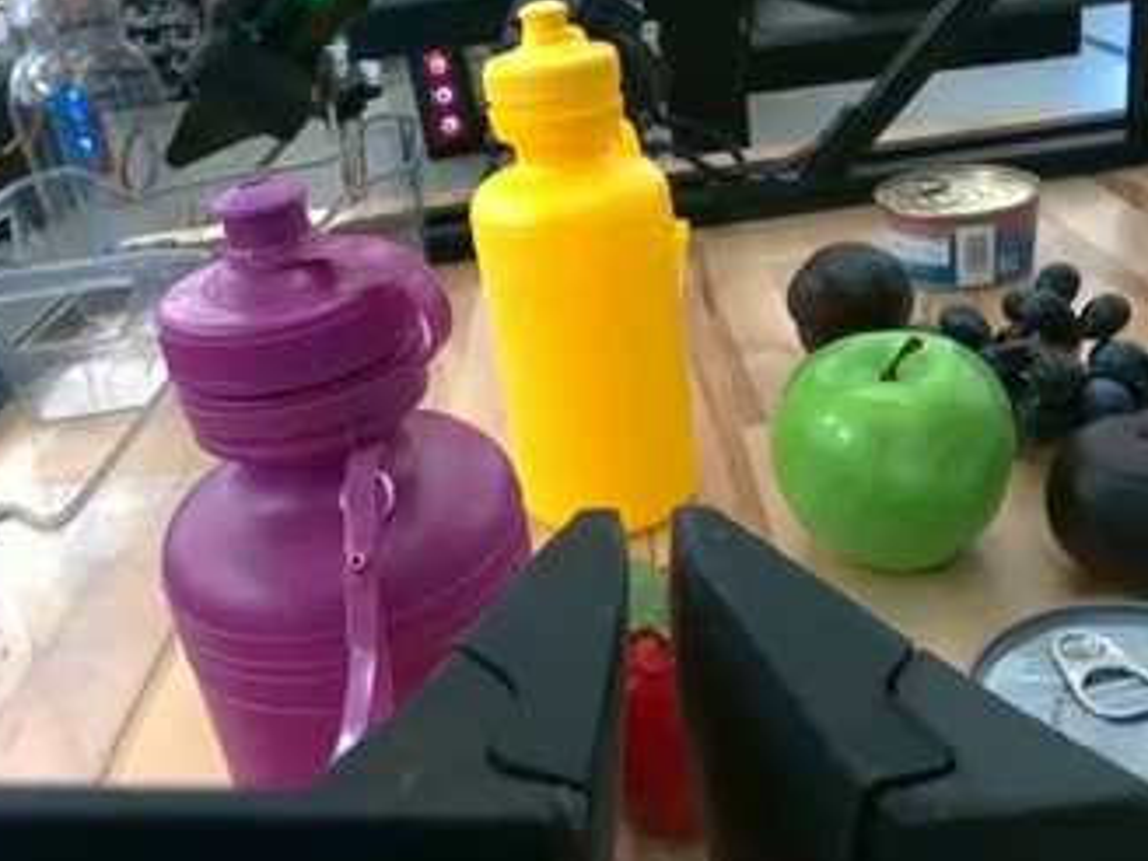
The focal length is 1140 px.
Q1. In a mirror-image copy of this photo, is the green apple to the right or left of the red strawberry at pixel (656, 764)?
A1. Left.

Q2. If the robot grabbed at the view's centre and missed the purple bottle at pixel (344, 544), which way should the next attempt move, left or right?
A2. Left.

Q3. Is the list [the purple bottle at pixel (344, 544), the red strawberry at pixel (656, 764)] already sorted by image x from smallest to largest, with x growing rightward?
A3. Yes.

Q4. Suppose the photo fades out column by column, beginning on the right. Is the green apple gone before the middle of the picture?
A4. Yes.

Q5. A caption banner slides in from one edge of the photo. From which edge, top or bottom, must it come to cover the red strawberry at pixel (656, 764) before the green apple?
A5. Bottom.

